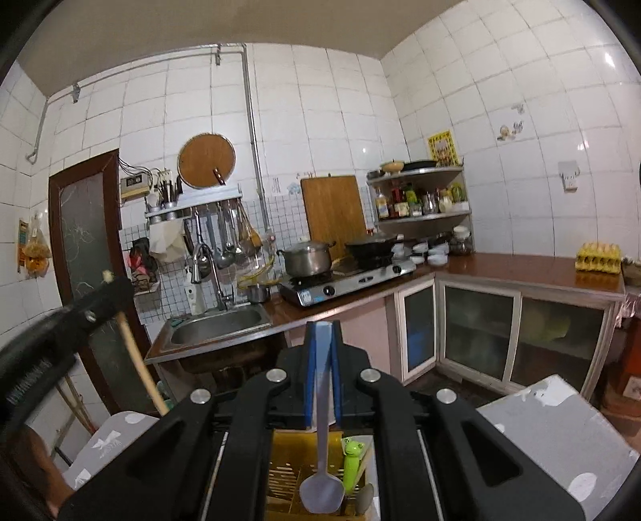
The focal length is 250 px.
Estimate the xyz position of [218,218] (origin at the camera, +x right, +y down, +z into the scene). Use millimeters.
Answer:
(-596, -259, 1338)

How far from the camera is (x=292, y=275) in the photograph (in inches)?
49.59

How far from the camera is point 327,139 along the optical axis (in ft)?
5.40

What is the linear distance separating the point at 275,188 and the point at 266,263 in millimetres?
479

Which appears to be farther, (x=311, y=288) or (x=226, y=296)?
(x=226, y=296)

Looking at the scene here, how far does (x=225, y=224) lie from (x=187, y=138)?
64.1cm

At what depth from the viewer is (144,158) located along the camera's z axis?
1143 millimetres

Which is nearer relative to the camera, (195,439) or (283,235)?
(195,439)

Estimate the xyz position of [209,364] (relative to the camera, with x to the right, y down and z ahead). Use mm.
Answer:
(-487, 441, 932)

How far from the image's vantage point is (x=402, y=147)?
1944 mm

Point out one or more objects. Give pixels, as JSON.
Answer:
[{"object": "yellow basket", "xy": [284, 481]}, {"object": "spoon", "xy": [322, 472]}]

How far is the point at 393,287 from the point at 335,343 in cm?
117.7

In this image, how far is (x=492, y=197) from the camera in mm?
1362

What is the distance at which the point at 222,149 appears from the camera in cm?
133.5

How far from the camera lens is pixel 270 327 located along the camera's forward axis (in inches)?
38.02

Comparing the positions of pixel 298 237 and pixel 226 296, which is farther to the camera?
pixel 298 237

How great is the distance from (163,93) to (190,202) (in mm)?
884

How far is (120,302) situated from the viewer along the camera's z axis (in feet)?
0.34
